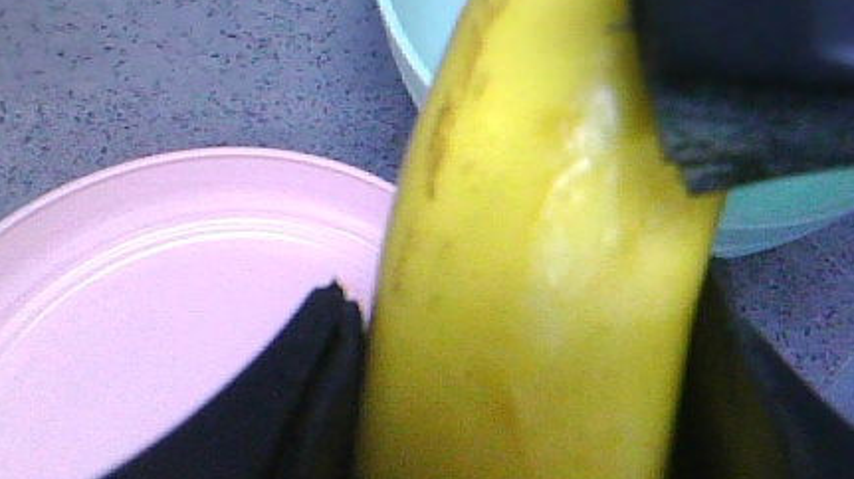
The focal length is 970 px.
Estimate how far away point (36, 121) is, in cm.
35.2
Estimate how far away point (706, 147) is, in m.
0.095
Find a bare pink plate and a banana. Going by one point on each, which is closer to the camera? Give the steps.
Bare pink plate: pixel (76, 333), depth ≈ 31.0 cm
Banana: pixel (547, 246), depth ≈ 9.9 cm
Compare the depths: 9.9 < 31.0
Answer: banana
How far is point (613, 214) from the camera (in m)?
0.101
